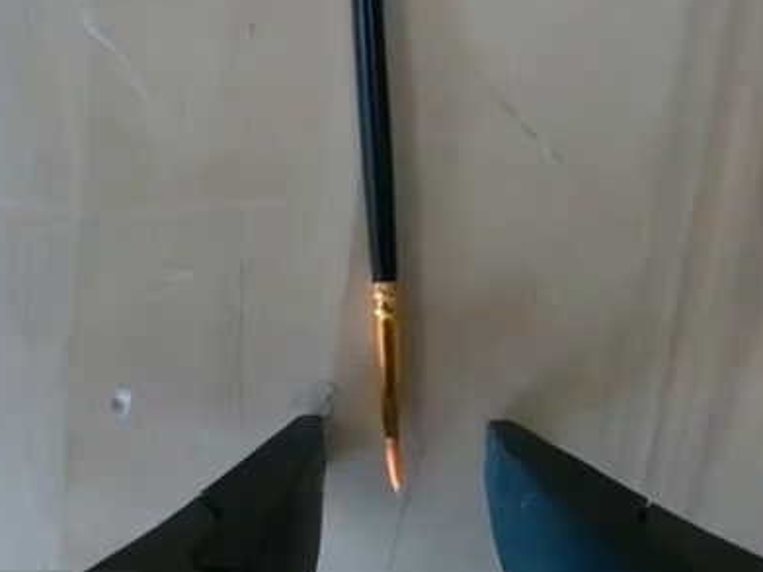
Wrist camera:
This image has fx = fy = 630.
Query: Can you tell how far the thin paintbrush at (391, 405) is from the camera? Roughly is fine.
Result: Roughly 9 centimeters
Query: End effector frame, image vertical: up or down toward the thin paintbrush at (391, 405)?
Result: Up
